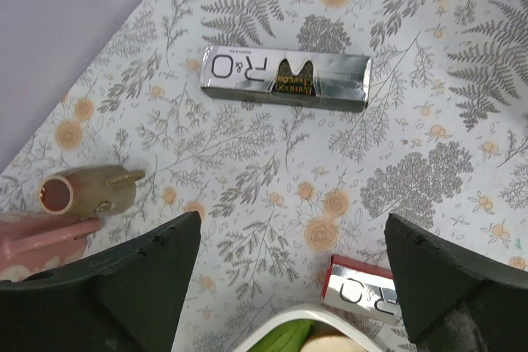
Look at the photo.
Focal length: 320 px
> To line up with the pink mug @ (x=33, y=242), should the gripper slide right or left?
Left.
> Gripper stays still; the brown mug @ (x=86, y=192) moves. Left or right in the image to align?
Right.
